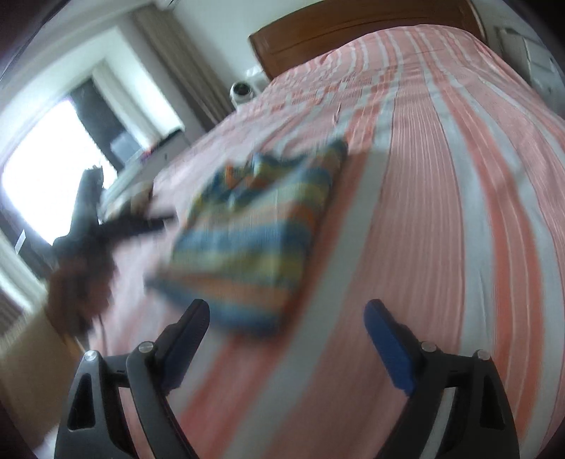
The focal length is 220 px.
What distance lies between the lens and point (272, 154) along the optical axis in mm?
367

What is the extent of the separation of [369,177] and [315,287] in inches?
5.37

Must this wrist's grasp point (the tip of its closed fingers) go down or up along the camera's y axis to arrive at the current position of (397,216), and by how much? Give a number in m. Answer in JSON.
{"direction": "up", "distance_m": 0.059}

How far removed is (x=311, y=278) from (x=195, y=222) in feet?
0.571

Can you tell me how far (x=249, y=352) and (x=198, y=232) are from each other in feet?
0.522

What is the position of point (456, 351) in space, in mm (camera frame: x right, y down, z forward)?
(96, 62, 83)

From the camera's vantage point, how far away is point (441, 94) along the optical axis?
0.982 ft

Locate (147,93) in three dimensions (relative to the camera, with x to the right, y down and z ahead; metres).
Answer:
(-1.456, -1.558, 1.511)

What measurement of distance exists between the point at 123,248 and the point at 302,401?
0.554m

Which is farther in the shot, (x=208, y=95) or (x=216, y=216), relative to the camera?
(x=208, y=95)

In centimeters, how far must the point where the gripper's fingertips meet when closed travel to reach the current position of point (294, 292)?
3.3

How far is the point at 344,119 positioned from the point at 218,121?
2040 millimetres

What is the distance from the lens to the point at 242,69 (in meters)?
1.603

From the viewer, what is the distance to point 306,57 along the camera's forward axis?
3.941 feet

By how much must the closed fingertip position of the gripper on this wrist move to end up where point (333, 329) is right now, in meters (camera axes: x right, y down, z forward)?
(0.029, 0.020, 0.001)

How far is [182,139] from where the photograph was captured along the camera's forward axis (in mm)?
1815

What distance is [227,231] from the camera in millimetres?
221

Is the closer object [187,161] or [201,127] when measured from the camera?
[187,161]

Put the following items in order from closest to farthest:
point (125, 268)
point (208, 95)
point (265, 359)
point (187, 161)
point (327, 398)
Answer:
point (327, 398)
point (265, 359)
point (125, 268)
point (187, 161)
point (208, 95)

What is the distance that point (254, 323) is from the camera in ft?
0.480

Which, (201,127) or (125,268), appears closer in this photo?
(125,268)

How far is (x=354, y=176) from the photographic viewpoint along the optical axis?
9.01 inches

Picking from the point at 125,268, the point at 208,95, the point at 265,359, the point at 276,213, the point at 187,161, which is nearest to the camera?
the point at 265,359

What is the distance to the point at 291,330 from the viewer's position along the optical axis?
142 millimetres

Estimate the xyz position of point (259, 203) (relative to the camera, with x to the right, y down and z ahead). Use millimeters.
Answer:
(-29, -41, 225)

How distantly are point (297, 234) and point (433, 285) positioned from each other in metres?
0.113

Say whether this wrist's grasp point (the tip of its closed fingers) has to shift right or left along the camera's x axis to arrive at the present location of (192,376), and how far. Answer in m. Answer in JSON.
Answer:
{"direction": "left", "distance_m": 0.080}
